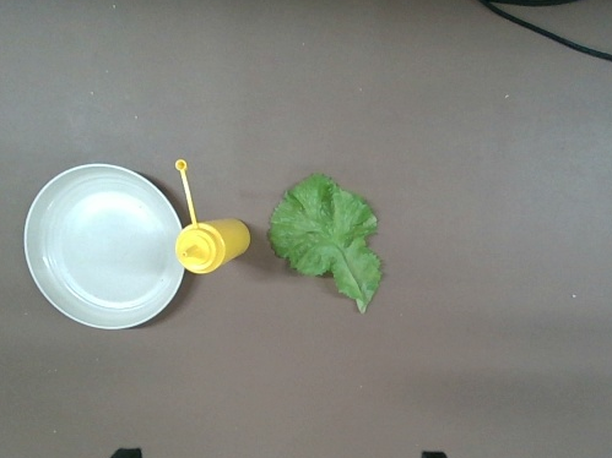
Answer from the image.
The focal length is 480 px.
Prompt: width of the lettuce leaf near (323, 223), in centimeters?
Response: That'd be about 14.2cm.

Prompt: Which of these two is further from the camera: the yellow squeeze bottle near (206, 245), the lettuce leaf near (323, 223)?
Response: I'd go with the lettuce leaf.

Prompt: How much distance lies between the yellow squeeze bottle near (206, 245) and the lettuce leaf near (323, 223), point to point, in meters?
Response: Just about 0.173m.

